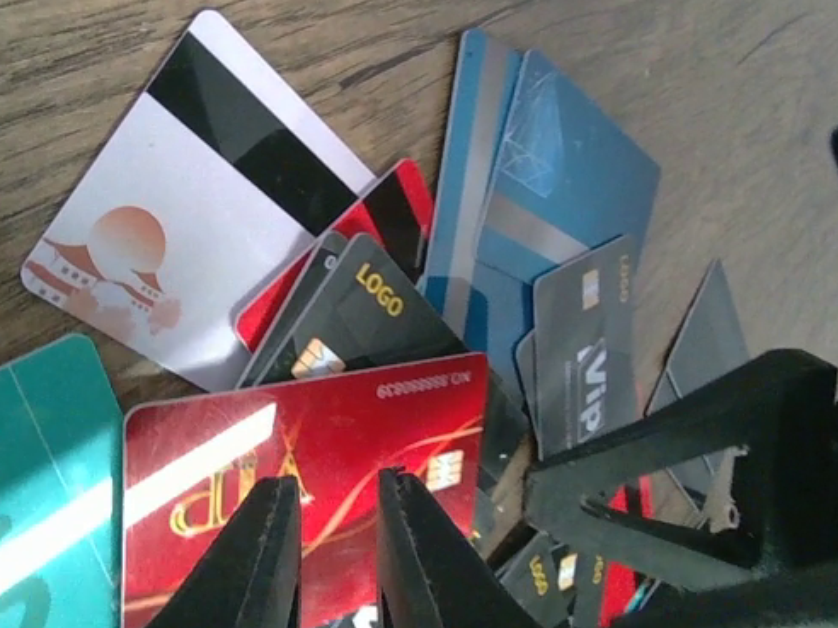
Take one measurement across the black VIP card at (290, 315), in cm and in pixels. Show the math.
Real size: about 3.4 cm
Opposite edges: (250, 385), (338, 234)
Apparent size = sqrt((338 - 250)^2 + (385 - 234)^2) = 175 px
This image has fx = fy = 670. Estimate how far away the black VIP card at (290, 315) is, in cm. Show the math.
Depth = focal length * real size / apparent size = 670 * 3.4 / 175 = 13.0 cm
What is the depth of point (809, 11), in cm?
28.2
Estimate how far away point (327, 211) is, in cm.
13.1
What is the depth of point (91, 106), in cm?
10.1
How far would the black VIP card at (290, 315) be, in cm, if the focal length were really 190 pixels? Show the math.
Depth = focal length * real size / apparent size = 190 * 3.4 / 175 = 3.7 cm
